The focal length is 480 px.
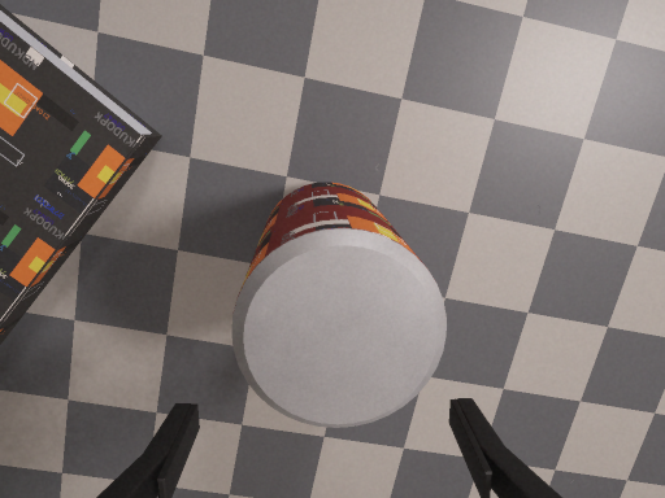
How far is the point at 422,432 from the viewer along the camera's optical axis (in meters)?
0.296

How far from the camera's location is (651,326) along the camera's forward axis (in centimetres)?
28.6

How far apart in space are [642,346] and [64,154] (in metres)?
0.329

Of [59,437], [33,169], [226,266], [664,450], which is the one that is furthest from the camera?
[664,450]

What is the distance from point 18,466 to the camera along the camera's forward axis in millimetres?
287

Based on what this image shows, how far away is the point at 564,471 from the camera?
12.17 inches

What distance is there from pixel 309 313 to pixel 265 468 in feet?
0.644

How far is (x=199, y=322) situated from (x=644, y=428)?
28.2cm

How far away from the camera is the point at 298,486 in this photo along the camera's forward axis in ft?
0.988

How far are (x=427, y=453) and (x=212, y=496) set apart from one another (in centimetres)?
13.6

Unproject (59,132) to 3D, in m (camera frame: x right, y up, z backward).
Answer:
(-0.121, 0.051, -0.214)

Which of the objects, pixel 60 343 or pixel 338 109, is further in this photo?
pixel 60 343

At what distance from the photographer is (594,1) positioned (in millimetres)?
239

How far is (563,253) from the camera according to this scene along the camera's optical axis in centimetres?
27.2

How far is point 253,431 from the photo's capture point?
11.40 inches

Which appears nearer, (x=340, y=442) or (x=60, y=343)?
(x=60, y=343)

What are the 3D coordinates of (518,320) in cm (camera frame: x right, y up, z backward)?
(10.8, -4.2, -28.1)
